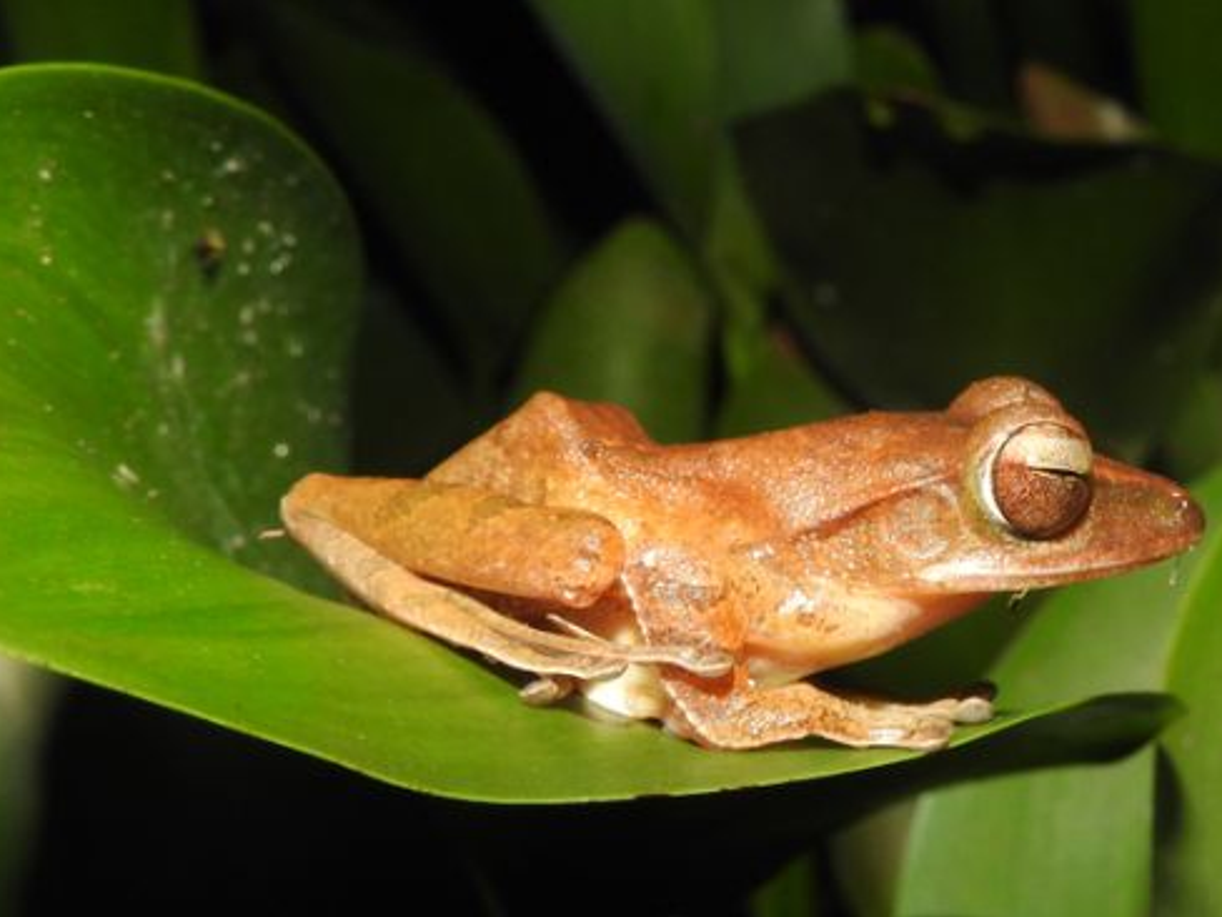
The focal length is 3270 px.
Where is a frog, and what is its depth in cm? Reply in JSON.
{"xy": [739, 557], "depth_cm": 19.0}
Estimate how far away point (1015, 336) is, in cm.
24.5
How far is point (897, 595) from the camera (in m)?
0.19
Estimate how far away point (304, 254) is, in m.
0.19
